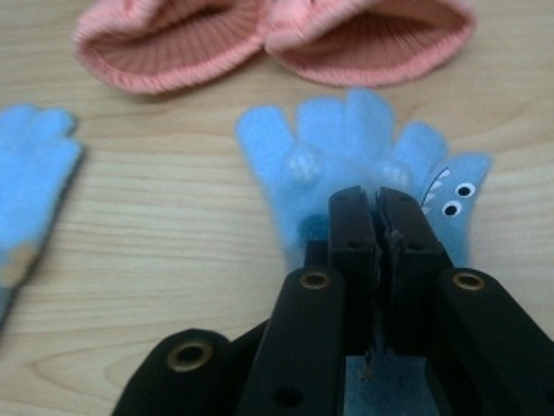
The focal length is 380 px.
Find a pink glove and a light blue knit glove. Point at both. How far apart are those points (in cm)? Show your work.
Pink glove: at (353, 39), depth ≈ 19.0 cm
Light blue knit glove: at (18, 156), depth ≈ 18.9 cm
Offset across the image ≈ 17.6 cm
Depth offset = 19.0 - 18.9 = 0.1 cm
Total distance = √(offset across the image² + depth offset²) = √(17.6² + 0.1²) = 17.6 cm
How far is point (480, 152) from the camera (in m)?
0.172
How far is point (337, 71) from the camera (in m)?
0.197
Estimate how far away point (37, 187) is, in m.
0.177
